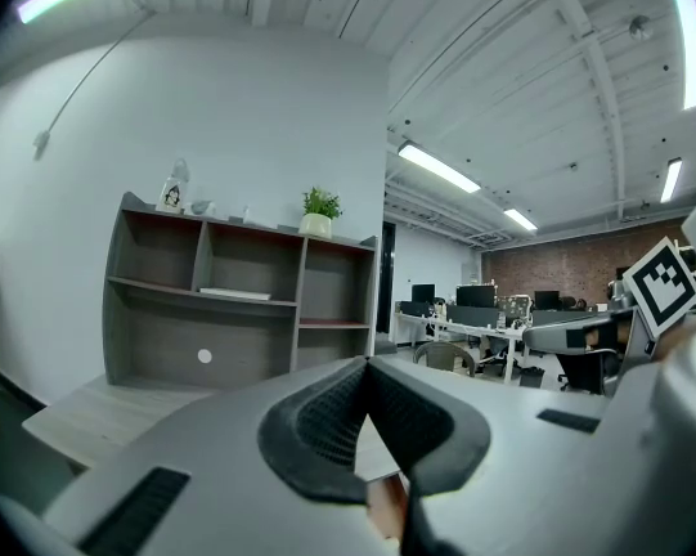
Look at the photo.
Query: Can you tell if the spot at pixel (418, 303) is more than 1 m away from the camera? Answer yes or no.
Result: Yes.
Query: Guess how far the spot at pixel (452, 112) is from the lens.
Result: 1.34 m.
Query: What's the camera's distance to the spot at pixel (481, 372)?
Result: 2.38 m.
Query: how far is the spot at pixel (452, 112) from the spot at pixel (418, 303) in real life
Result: 2.74 m.
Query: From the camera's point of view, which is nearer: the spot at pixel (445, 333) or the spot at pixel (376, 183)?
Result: The spot at pixel (376, 183).
